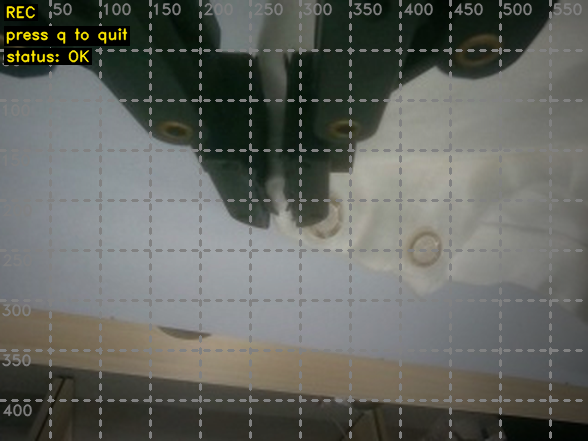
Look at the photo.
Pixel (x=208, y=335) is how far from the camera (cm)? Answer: 32.2 centimeters
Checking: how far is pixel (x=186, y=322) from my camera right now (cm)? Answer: 28.0 centimeters
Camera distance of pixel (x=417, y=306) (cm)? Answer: 28.1 centimeters
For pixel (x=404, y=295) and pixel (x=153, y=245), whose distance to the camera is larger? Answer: pixel (x=404, y=295)
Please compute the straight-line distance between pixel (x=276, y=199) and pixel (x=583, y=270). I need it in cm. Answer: 14.4 centimeters
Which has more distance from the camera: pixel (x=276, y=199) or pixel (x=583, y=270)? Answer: pixel (x=583, y=270)
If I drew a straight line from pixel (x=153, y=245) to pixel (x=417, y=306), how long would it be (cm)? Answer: 18.2 centimeters
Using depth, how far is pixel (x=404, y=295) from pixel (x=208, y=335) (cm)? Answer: 15.8 centimeters
